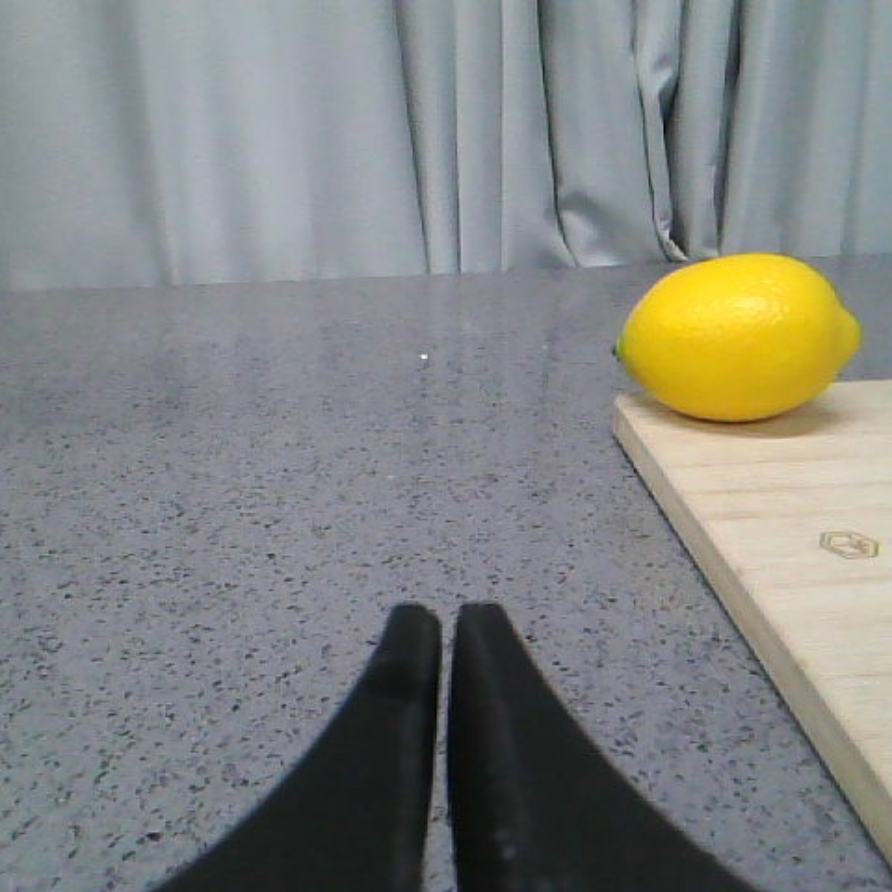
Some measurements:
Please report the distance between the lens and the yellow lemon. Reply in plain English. About 13.3 in.
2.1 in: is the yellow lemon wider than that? yep
